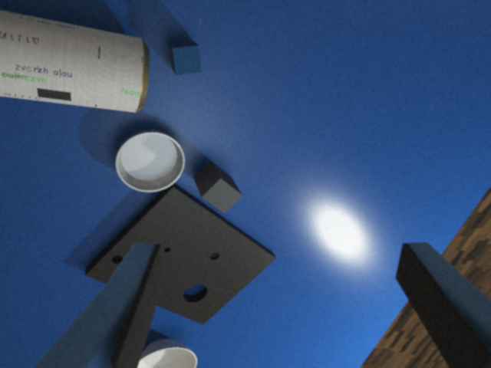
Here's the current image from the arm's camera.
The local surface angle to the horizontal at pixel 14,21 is 66 degrees.
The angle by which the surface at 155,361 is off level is 0 degrees.
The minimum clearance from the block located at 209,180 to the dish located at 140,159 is 0.020 meters.
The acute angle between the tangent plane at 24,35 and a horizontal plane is 43 degrees.
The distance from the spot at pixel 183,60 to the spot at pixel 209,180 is 0.110 meters.
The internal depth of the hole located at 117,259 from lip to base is 0.007 meters.
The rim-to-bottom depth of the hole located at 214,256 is 0.004 meters.
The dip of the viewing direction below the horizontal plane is 53 degrees.
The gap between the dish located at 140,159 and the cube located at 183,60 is 0.052 meters.
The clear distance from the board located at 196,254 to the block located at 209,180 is 0.015 meters.
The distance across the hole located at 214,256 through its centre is 0.011 meters.
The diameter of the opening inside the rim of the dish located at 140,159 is 0.056 meters.
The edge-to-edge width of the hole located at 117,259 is 0.011 meters.
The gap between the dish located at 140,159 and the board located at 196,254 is 0.006 meters.
